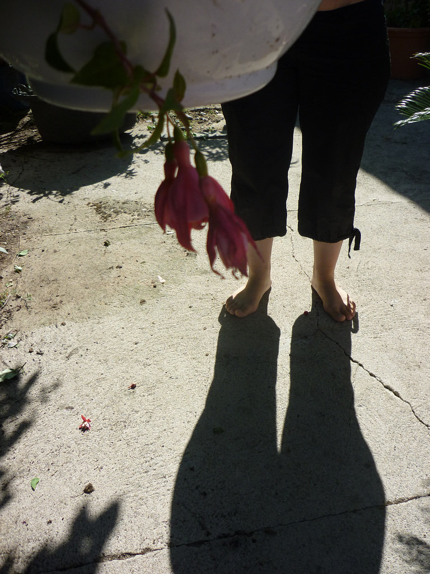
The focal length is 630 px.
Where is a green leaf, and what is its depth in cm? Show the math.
Location: (169, 49)
Edge pixels: (163, 77), (171, 15)
Apparent size = √((171 − 163)² + (77 − 15)²) = 63 px
Actual size ≈ 3.5 cm
Distance = focal length × actual size ÷ apparent size = 630 × 3.5 ÷ 63 = 35.0 cm
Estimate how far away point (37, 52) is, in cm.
36.8
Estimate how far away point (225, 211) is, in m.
0.37
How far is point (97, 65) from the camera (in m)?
0.35
